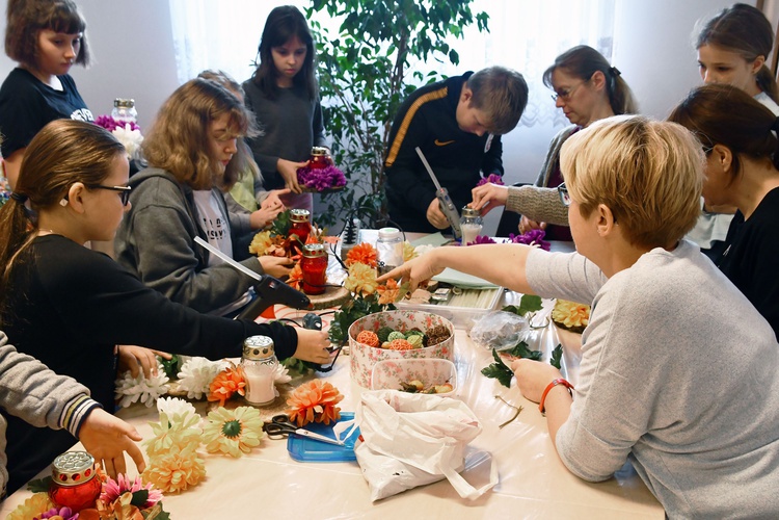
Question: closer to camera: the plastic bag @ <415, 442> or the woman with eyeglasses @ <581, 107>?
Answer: the plastic bag

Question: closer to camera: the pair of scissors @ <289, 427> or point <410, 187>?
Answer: the pair of scissors @ <289, 427>

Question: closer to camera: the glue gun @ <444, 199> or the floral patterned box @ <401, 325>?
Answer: the floral patterned box

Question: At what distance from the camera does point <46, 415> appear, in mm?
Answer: 1889 millimeters

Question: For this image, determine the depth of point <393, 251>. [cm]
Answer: 292.6 centimeters

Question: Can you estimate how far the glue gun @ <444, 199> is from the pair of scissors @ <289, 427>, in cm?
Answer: 149.4 centimeters

